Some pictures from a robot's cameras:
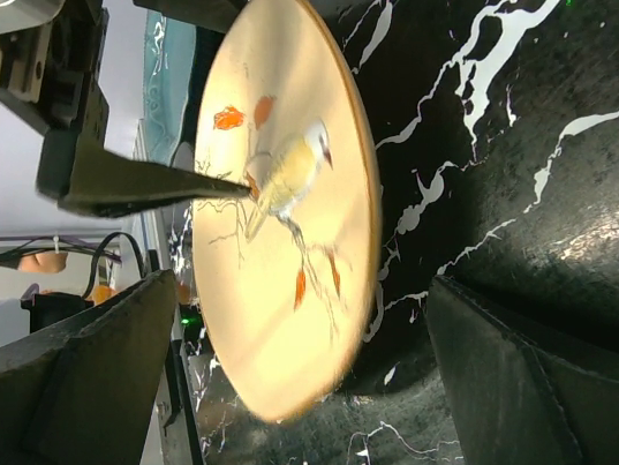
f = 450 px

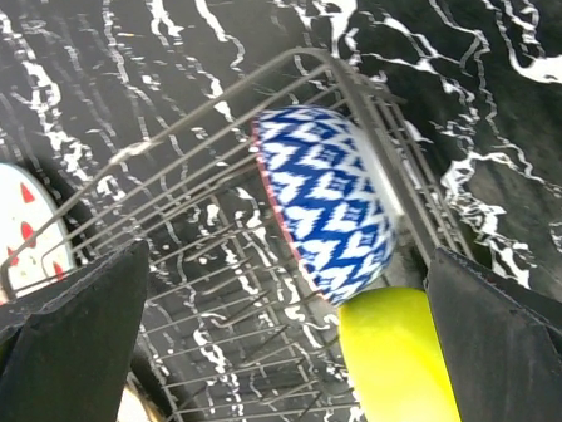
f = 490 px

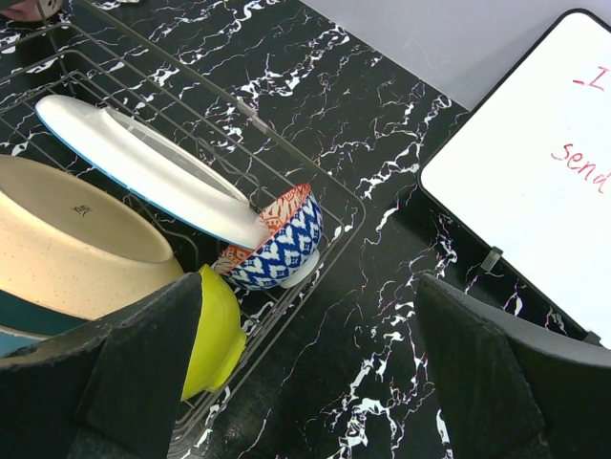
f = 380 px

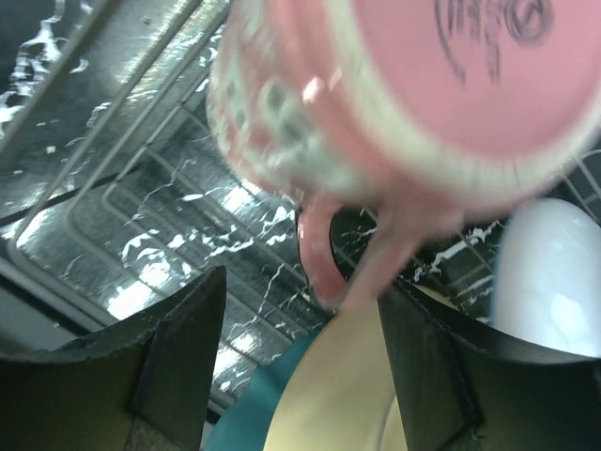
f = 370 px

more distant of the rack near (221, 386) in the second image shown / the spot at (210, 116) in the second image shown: The rack near (221, 386) in the second image shown.
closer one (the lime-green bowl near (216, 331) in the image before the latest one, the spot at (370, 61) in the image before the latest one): The lime-green bowl near (216, 331) in the image before the latest one.
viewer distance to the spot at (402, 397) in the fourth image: 0.114 m.
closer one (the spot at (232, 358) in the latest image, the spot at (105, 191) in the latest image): The spot at (105, 191) in the latest image.
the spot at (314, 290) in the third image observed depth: 0.414 m.
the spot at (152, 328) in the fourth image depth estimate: 0.087 m.
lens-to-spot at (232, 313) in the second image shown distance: 0.465 m.
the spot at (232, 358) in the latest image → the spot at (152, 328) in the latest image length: 0.231 m.
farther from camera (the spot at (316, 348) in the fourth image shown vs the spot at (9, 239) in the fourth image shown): The spot at (9, 239) in the fourth image shown.
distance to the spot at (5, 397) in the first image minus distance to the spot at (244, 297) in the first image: -0.192 m.
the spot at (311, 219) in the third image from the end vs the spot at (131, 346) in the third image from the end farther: The spot at (311, 219) in the third image from the end.
